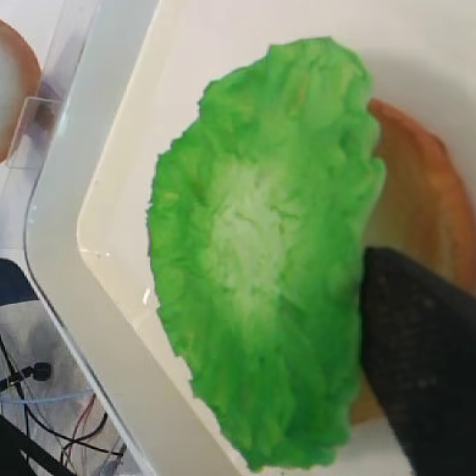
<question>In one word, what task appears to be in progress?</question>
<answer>Grasping.</answer>
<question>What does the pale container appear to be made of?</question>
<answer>The pale container appears to be made of plastic.</answer>
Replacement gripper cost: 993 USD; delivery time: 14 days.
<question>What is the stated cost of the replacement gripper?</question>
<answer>The stated cost of the replacement gripper is 993 USD.</answer>
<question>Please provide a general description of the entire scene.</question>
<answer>A bright green, ruffled piece resembling a lettuce leaf is positioned over a rounded brown item inside a pale container. A dark gripper finger enters from the right, while another rounded brown item is partly visible at the upper left. Several cables can be seen at the lower left, outside the container.</answer>
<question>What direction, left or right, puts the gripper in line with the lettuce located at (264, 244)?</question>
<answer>right</answer>
